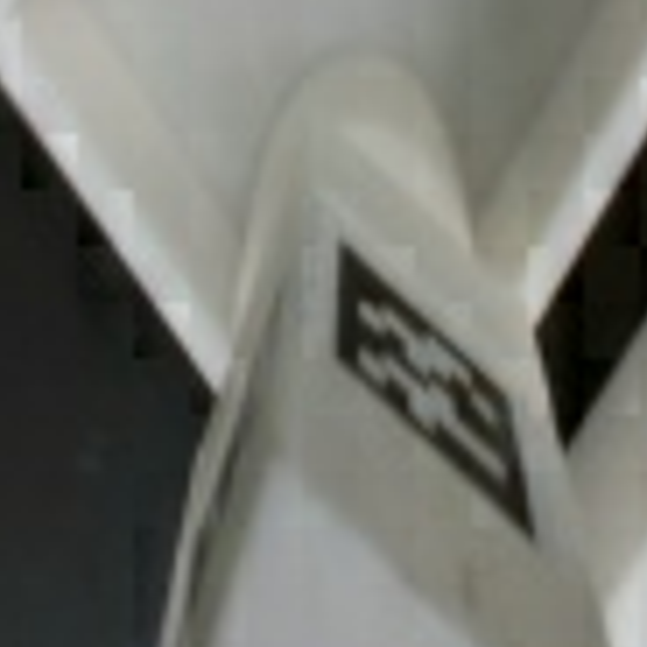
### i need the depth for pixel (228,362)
roughly 14.7 centimeters

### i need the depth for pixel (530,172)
roughly 15.6 centimeters

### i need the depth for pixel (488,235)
roughly 16.2 centimeters

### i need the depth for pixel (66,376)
roughly 18.0 centimeters

